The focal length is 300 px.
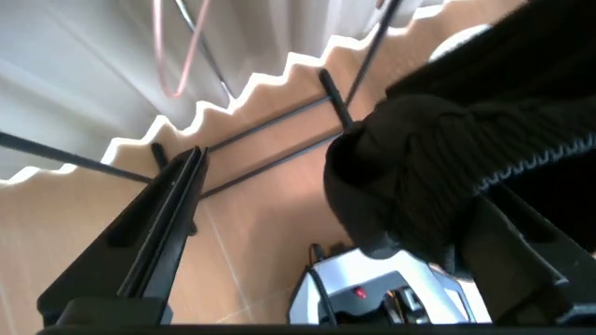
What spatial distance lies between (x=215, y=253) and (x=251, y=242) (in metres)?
0.14

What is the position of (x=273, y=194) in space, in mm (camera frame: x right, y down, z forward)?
(-85, 103, 1185)

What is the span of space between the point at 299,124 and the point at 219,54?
43.3 cm

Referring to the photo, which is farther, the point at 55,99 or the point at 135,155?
the point at 135,155

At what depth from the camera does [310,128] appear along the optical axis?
124.6cm

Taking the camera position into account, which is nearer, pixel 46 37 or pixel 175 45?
pixel 46 37

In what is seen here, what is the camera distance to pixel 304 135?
1.24 m

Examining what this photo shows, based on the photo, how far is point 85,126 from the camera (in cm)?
102.0

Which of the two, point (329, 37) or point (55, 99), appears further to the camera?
point (329, 37)

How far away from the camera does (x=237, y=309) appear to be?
1.09m

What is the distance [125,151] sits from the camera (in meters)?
1.23

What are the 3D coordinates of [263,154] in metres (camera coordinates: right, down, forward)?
(-0.129, -0.050, 1.226)

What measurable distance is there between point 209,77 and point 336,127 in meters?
0.52

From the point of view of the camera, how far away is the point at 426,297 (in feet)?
2.84

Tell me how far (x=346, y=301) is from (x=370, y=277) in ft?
0.32

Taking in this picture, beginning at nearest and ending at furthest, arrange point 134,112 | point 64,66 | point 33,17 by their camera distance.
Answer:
point 33,17 < point 64,66 < point 134,112

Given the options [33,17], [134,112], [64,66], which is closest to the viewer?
[33,17]

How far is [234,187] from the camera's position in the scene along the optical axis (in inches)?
46.95

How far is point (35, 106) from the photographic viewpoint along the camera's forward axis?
82.8 cm

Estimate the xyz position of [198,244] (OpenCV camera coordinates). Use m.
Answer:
(-0.362, 0.290, 1.144)

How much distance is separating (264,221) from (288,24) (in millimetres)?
705

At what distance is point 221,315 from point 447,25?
4.975 feet

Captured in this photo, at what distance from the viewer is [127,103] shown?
1.00 meters
